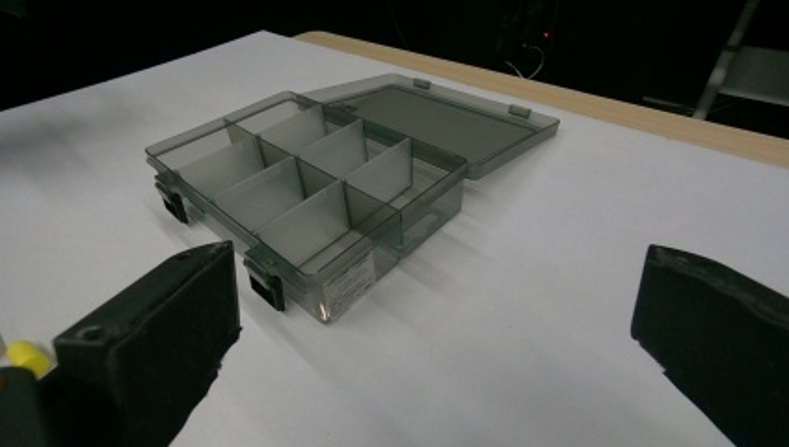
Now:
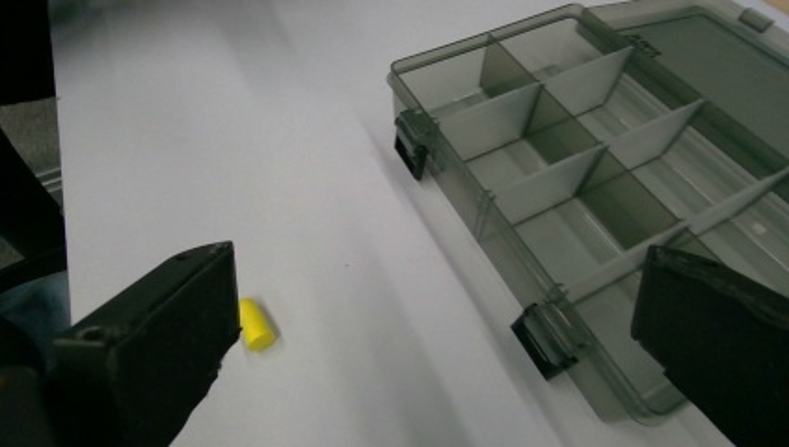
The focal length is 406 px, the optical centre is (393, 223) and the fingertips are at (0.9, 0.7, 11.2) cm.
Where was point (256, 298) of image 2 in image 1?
[37, 343]
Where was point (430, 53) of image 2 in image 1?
[178, 137]
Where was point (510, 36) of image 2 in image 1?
[243, 118]
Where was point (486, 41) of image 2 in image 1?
[224, 124]
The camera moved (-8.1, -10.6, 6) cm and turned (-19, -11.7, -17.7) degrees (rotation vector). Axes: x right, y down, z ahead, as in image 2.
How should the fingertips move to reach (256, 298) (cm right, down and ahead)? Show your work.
In image 1: (37, 343)
Lens distortion: small
Without the rotation = (37, 343) rotated by (19, 11.7, 17.7) degrees = (165, 114)
Disparity in y = 114 − 298 = -184 px
Pixels from centre = 114 − 223 = -109 px
Depth = (focal length × move down − pixels from centre × move ahead) / disparity = (406 × (-10.6) − (-109) × 6) / (-184) = (-4303.6 − (-654)) / (-184) = -3649.6 / (-184) = 19.8 cm
Right of the camera = (x − centre x) × depth / focal length = (256 − 393) × 19.8 / 406 = -6.7 cm
Down from the camera = (y − centre y) × depth / focal length = (298 − 223) × 19.8 / 406 = 3.7 cm
From the fingertips = (right, down, depth) − fingertips = (-6.7, 3.7, 19.8) − (0.9, 0.7, 11.2) = (-7.6, 3.0, 8.6) cm
Between the fingers? no
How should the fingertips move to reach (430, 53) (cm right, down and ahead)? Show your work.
In image 1: (178, 137)
Lens distortion: small
Without the rotation = (178, 137) rotated by (19, 11.7, 17.7) degrees = (309, -62)
Disparity in x = 309 − 430 = -121 px
Pixels from centre = 309 − 393 = -84 px
Depth = (focal length × move right − pixels from centre × move ahead) / disparity = (406 × (-8.1) − (-84) × 6) / (-121) = (-3288.6 − (-504)) / (-121) = -2784.6 / (-121) = 23.0 cm
Right of the camera = (x − centre x) × depth / focal length = (430 − 393) × 23.0 / 406 = 2.1 cm
Down from the camera = (y − centre y) × depth / focal length = (53 − 223) × 23.0 / 406 = -9.6 cm
From the fingertips = (right, down, depth) − fingertips = (2.1, -9.6, 23.0) − (0.9, 0.7, 11.2) = (1.2, -10.3, 11.8) cm
Between the fingers? no
